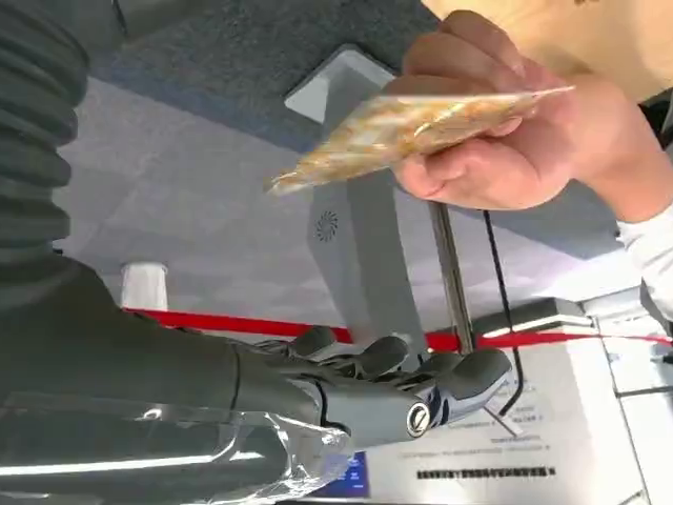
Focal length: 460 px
**Question:** How far is the point at [552, 53] from where the picture was taken?
**Answer:** about 1.4ft

**Question:** how far away is the point at [444, 235] from the camera in this shot
**Answer:** about 4.9ft

**Question:** please estimate depth for the point at [133, 59]
**Answer:** about 4.3ft

**Question:** What's the extra depth of the point at [138, 290] beyond the point at [398, 54]?
**Answer:** about 4.1ft

